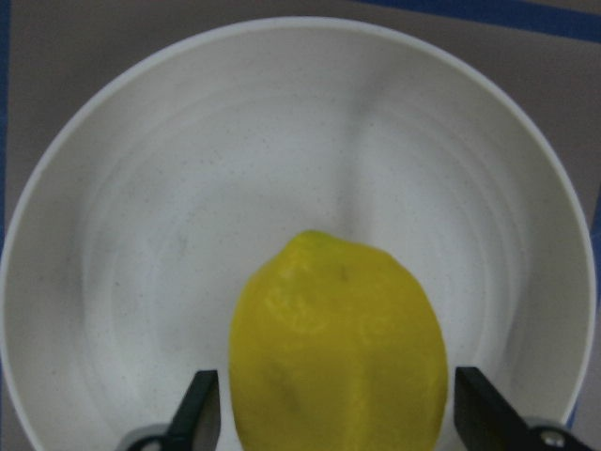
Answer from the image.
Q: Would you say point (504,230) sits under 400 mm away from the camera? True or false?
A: true
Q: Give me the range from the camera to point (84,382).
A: 157 mm
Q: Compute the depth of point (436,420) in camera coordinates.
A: 117 mm
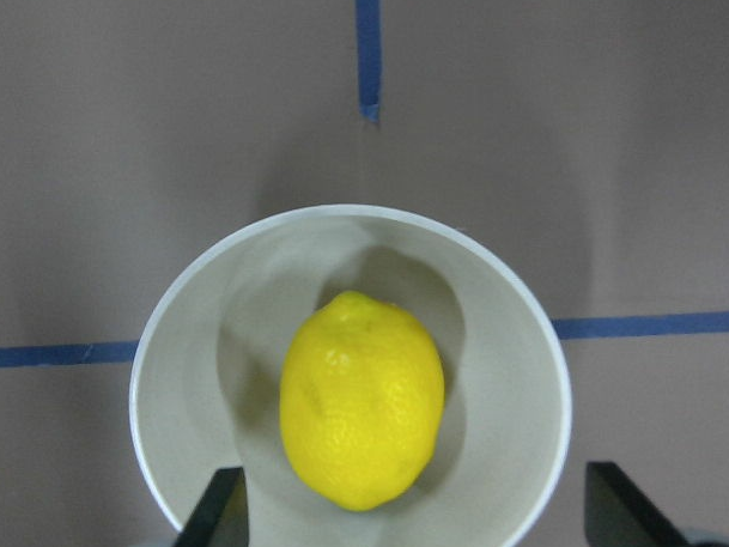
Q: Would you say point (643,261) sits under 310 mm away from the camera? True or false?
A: true
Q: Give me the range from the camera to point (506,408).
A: 224 mm
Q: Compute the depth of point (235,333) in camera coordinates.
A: 240 mm
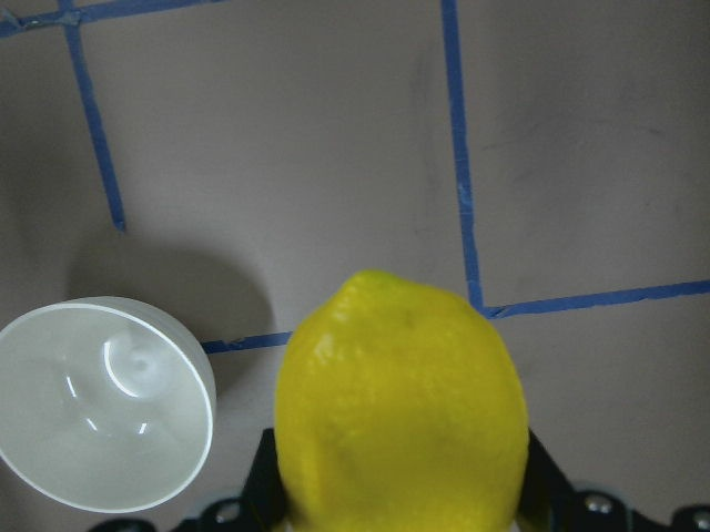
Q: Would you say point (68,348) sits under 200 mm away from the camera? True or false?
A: false
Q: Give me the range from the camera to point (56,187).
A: 359 mm
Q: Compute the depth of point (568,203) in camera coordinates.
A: 356 mm
